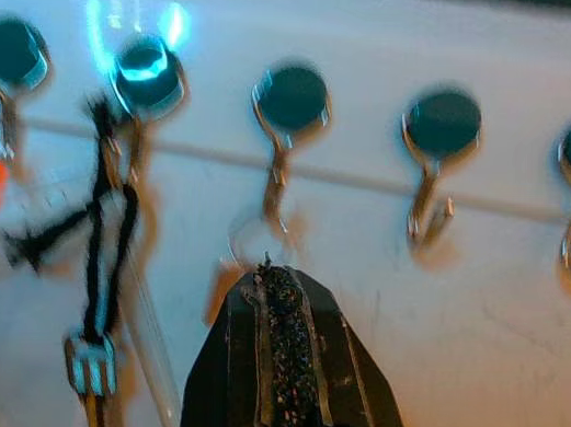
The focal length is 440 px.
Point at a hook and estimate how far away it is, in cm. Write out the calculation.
Location: (420, 238)
Opposite edges: (413, 202), (453, 214)
Span in the image = √((453 - 413)² + (214 - 202)²) = 42 px
Physical span ≈ 1.1 cm
Depth = focal length × physical span / span in the image = 440 × 1.1 / 42 = 11.5 cm
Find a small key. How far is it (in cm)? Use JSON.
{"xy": [89, 361], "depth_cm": 12.8}
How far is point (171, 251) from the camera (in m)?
0.13
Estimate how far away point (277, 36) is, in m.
0.12
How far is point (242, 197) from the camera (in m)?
0.13
